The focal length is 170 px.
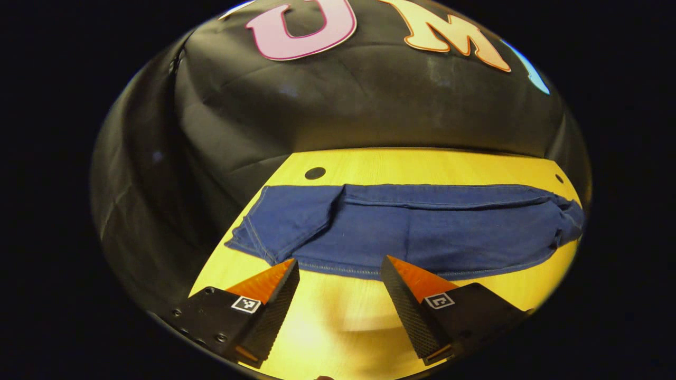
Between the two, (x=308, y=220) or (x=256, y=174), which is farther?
(x=256, y=174)

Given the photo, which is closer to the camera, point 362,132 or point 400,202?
point 400,202

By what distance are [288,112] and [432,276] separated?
1.749ft

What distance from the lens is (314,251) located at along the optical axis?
0.26m

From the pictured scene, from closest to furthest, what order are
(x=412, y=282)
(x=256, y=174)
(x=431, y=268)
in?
(x=412, y=282), (x=431, y=268), (x=256, y=174)

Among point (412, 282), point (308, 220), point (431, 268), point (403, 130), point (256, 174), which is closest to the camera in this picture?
point (412, 282)

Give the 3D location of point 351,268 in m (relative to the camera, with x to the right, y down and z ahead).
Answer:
(0.021, 0.125, 0.223)

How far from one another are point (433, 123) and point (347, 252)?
42.1cm

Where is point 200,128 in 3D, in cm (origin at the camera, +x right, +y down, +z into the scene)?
(-56.2, -30.1, 47.6)

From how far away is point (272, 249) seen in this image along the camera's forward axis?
264 millimetres

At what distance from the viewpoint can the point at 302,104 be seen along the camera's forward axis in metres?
0.41

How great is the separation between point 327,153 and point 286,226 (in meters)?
0.33

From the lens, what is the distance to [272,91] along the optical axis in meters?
0.39

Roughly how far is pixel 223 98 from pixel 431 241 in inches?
29.12

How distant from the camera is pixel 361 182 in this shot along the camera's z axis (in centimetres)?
38.7

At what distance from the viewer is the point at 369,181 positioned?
0.38m

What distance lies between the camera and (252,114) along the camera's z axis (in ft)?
1.50

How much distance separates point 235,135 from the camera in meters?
0.52

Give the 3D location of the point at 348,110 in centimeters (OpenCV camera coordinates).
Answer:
(2.9, -25.2, 40.5)

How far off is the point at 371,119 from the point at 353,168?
0.535 ft

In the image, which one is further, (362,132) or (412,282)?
(362,132)

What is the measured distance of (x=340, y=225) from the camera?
0.29 m

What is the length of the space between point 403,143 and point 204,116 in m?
0.75
